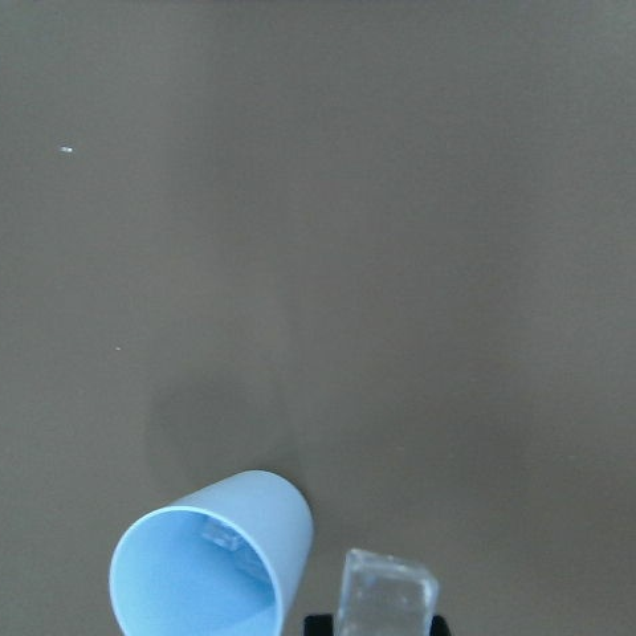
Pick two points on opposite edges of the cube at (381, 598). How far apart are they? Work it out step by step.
Real size ~ 2.5 cm
Opposite edges: (341, 592), (435, 606)
Size in the image = sqrt((435 - 341)**2 + (606 - 592)**2) = 95 px
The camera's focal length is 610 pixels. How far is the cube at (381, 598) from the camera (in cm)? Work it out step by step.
Distance from the camera = focal length * real size / size in the image = 610 * 2.5 / 95 = 16.1 cm
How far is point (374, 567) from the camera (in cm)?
16.8
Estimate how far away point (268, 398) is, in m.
0.325
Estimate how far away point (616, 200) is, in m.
0.275
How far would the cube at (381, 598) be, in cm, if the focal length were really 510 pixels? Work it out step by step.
Distance from the camera = focal length * real size / size in the image = 510 * 2.5 / 95 = 13.4 cm
